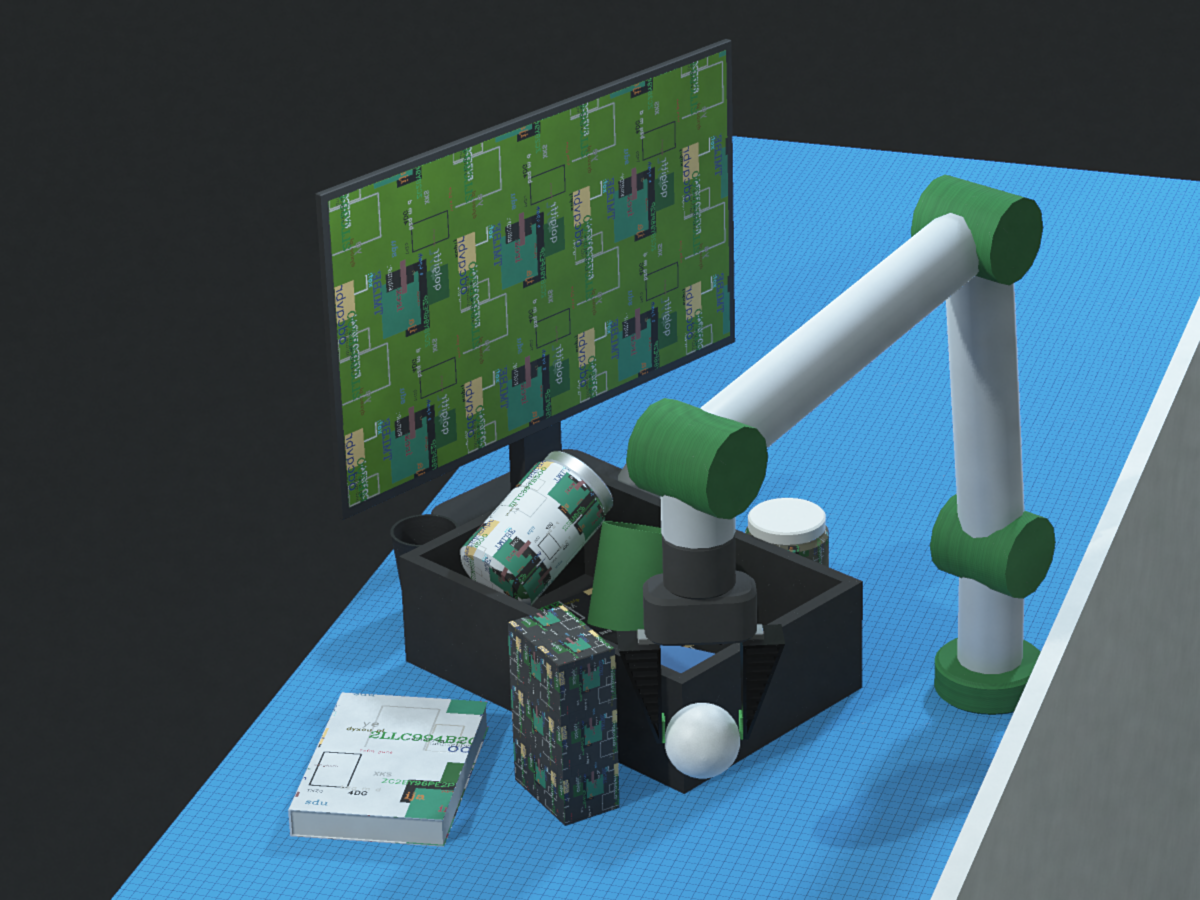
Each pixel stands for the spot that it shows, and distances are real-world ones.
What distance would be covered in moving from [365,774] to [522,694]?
16.9 centimetres

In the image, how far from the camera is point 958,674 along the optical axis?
345.5cm

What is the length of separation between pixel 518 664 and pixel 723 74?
841 mm

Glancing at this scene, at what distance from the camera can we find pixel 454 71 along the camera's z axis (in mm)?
7460

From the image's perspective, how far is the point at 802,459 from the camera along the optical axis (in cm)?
395.4

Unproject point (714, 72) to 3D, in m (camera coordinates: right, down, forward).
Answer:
(0.123, -0.407, 3.831)

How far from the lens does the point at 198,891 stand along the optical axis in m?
3.218

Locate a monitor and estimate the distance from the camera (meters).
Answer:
[526, 280], 3.722 meters

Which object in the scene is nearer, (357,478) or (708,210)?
(357,478)

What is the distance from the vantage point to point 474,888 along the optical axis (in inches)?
126.35

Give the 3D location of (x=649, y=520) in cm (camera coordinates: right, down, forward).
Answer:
(5.0, 7.2, 362.3)

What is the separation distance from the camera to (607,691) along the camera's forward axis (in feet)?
10.696

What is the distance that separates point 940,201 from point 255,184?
3842 mm

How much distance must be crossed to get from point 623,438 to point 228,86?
11.735 ft

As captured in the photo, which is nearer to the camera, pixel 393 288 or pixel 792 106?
pixel 393 288

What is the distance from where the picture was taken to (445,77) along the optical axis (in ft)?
24.376

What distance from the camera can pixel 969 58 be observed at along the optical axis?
292.96 inches

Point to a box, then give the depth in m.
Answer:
(564,714), 3.244 m

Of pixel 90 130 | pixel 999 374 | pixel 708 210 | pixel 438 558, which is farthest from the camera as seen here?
pixel 90 130
